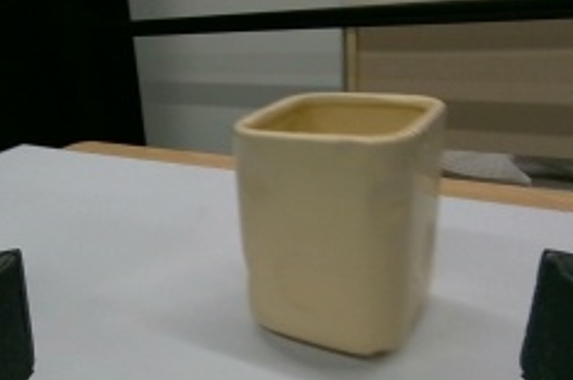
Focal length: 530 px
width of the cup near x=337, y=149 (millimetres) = 92
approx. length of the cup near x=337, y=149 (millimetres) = 132
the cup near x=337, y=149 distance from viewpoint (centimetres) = 21
